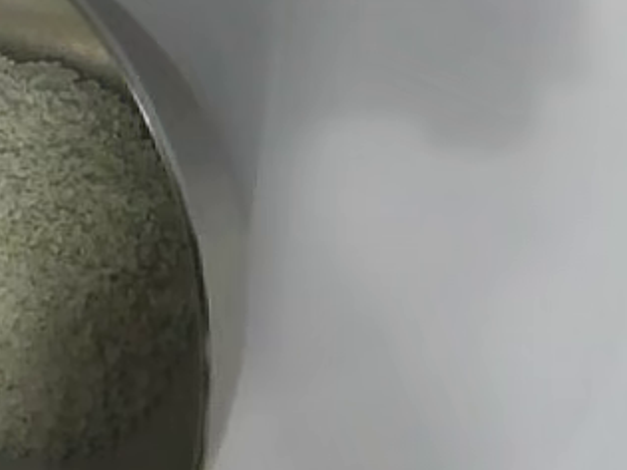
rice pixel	[16, 239]
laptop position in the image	not in frame
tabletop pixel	[512, 162]
